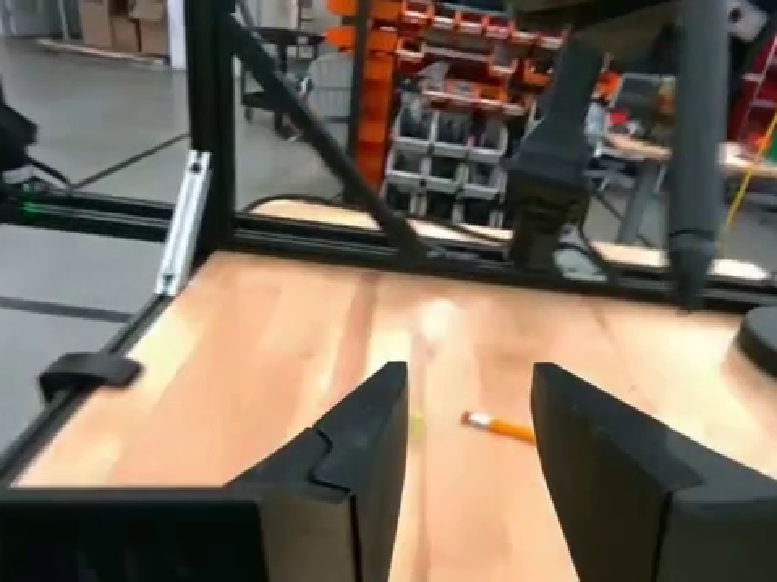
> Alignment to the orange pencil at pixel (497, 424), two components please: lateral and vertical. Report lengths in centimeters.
4.6 centimetres to the right / 16.7 centimetres down
